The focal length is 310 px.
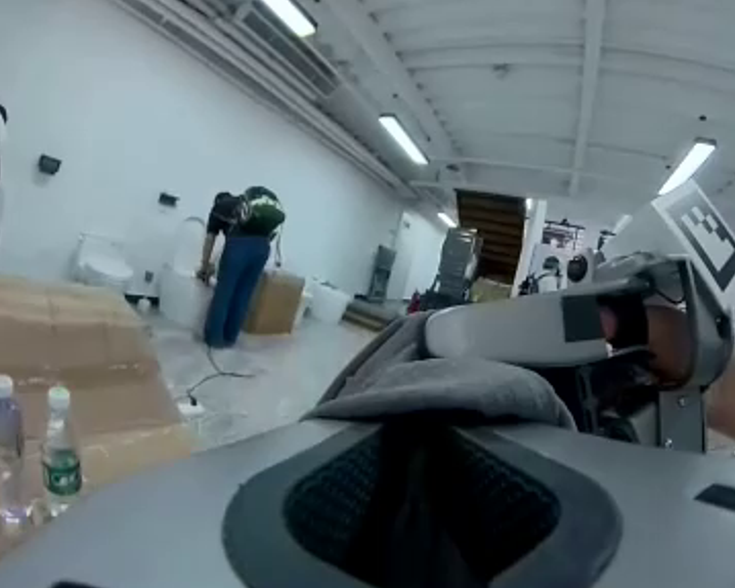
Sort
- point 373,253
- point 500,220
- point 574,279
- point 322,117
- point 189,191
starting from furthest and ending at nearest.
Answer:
point 373,253
point 500,220
point 322,117
point 189,191
point 574,279

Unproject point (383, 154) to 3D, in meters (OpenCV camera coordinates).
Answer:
(0.200, -1.980, 4.105)

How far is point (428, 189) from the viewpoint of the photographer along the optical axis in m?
4.685

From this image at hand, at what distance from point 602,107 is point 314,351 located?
3436 millimetres

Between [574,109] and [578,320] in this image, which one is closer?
[578,320]

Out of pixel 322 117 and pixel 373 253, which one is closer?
pixel 322 117

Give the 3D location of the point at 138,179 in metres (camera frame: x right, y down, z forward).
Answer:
(-2.059, -0.944, 2.343)

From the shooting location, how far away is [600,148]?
238.4 cm

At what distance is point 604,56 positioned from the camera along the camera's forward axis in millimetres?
1376

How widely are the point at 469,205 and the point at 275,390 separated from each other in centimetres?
421.5

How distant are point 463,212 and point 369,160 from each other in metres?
1.930

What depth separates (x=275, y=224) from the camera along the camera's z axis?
233.7cm

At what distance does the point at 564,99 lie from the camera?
1.966 m

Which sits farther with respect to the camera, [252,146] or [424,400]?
[252,146]

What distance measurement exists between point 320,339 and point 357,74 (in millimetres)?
2782

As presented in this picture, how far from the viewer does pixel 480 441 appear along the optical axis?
0.077 m

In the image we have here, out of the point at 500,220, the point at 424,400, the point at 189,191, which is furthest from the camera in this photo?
the point at 500,220

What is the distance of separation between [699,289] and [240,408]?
192.2cm

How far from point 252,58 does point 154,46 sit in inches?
35.73

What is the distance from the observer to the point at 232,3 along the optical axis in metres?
1.906

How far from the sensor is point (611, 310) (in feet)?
0.407

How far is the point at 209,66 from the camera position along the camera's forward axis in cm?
239.5

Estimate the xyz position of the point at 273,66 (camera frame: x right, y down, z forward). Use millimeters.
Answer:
(-970, -2132, 2467)
